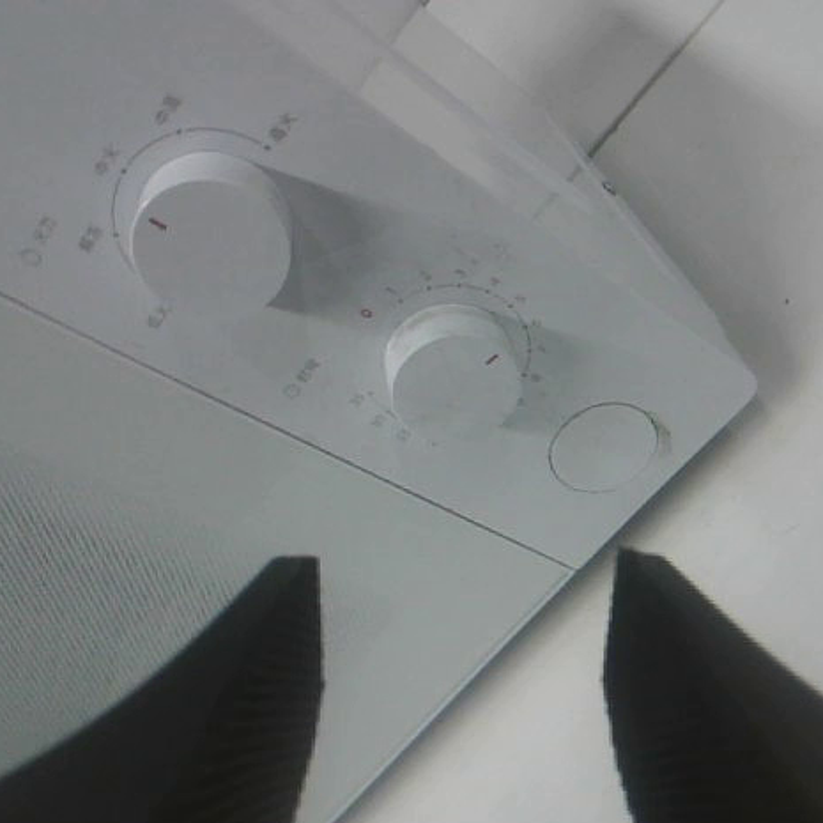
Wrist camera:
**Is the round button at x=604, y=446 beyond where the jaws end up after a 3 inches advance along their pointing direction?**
Yes

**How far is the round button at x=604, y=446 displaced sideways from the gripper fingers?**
Right by 4.9 centimeters

